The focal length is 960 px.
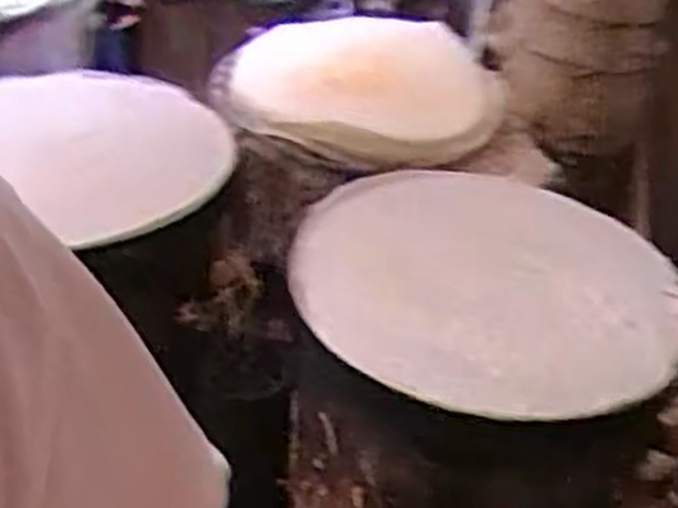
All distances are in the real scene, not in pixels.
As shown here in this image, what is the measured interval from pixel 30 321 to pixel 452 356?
0.598 metres

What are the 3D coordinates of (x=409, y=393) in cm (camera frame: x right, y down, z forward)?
(5.8, 11.5, 78.3)

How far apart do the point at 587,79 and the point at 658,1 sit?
0.193 m

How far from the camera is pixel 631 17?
5.232ft

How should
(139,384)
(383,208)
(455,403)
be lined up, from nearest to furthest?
1. (139,384)
2. (455,403)
3. (383,208)

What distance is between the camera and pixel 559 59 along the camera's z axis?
1.718m

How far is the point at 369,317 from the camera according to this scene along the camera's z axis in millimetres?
843

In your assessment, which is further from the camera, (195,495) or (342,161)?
(342,161)

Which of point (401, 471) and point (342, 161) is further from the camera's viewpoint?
point (342, 161)

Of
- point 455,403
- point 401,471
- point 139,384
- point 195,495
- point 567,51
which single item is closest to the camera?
point 139,384

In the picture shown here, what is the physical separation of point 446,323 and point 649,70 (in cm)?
100.8

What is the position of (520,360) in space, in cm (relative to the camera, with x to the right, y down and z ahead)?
(15.5, 9.1, 81.5)

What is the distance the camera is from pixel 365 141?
3.924ft

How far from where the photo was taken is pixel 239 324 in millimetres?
1055

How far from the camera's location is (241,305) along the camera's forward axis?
105.4cm

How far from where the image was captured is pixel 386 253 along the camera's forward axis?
0.912 m

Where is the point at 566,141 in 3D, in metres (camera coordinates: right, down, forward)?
(0.432, -0.215, 1.805)

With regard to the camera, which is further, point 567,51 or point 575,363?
point 567,51

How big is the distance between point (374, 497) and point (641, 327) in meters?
0.289

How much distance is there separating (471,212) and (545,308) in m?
0.149

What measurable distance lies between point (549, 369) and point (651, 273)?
0.623 feet

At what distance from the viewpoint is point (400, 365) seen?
0.792m

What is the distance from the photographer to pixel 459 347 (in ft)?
2.695
